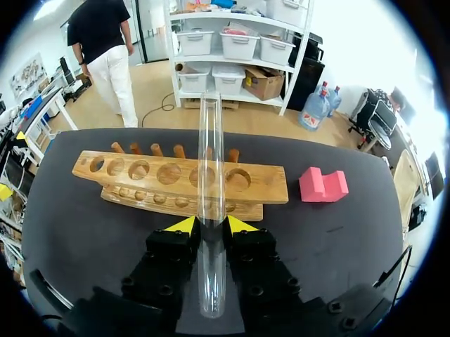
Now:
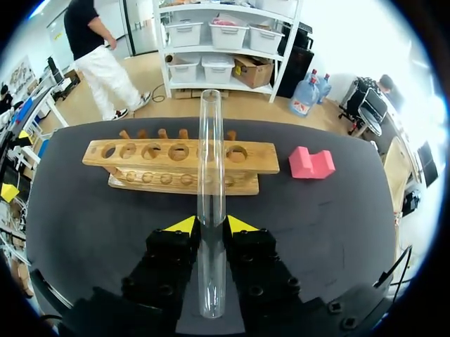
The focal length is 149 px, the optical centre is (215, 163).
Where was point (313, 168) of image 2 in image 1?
[325, 191]
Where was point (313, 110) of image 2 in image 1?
[324, 124]
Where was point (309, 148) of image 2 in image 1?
[322, 168]
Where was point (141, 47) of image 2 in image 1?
[153, 54]
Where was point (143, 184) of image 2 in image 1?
[136, 202]
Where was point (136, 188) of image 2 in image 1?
[129, 204]
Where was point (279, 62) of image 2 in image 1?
[290, 73]
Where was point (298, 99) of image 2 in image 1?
[308, 112]
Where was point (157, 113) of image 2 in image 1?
[164, 122]
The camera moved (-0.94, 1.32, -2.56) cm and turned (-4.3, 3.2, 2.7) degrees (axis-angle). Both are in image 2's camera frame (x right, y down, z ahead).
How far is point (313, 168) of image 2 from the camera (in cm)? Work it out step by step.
Same point in image 1: (325, 191)
Lens distortion: too large to triangulate
Estimated depth: about 22.7 cm
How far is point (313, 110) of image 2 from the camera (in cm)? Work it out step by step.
Same point in image 1: (324, 124)
Lens distortion: too large to triangulate
Estimated depth: about 153.9 cm
